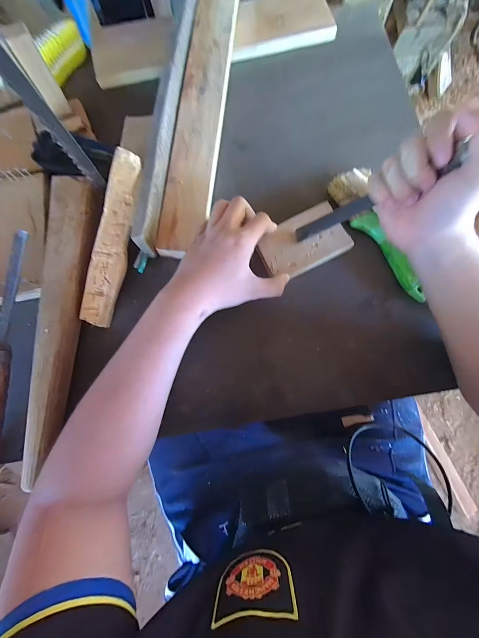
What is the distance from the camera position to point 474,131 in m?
0.210

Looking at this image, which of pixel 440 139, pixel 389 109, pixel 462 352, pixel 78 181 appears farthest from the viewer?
pixel 389 109

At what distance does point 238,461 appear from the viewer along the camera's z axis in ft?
1.421

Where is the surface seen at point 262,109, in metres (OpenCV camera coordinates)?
(0.035, -0.321, 0.407)

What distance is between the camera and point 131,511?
90.9 centimetres

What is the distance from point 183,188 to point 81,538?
1.266ft

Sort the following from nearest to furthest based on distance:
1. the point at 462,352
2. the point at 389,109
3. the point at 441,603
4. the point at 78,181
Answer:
the point at 441,603 < the point at 462,352 < the point at 78,181 < the point at 389,109

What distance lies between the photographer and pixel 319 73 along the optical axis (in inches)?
15.99

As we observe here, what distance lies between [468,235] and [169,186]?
0.338 meters

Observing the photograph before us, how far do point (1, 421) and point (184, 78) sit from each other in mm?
509

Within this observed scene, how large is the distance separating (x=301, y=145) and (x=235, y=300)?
28.9 centimetres

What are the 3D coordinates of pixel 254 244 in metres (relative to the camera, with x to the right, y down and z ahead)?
(0.017, -0.083, 0.298)

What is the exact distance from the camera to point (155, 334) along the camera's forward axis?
10.53 inches

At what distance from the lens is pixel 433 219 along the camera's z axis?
0.246 meters

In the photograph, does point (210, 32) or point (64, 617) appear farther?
point (210, 32)

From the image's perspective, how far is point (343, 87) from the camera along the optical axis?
1.308ft

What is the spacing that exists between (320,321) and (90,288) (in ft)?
0.944

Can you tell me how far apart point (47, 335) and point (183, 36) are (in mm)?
436

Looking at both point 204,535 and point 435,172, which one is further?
point 204,535

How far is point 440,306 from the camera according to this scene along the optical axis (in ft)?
0.948

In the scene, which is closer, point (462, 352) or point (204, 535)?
point (462, 352)

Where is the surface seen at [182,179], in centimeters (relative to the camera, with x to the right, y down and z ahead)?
(-7.5, -18.5, 35.3)

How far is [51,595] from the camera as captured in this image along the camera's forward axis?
0.669 ft
